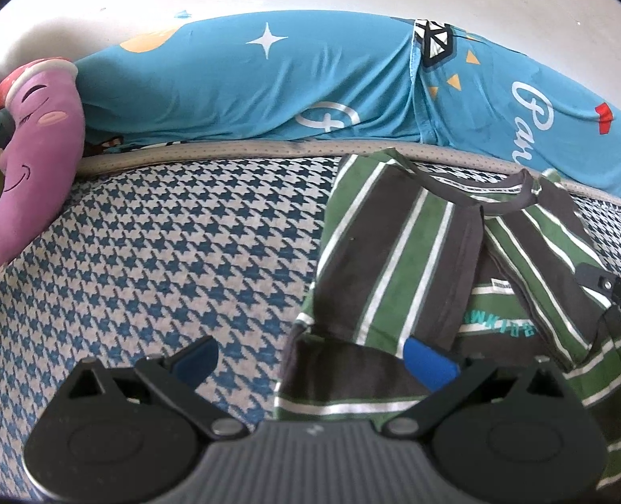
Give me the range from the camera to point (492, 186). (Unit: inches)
about 11.8 inches
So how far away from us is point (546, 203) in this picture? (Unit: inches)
about 10.9 inches
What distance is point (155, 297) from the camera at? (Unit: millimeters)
about 222 millimeters
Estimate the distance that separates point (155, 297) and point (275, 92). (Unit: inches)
about 10.6 inches
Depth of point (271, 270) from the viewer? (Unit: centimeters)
about 23.8 centimeters
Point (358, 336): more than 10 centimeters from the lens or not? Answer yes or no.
yes
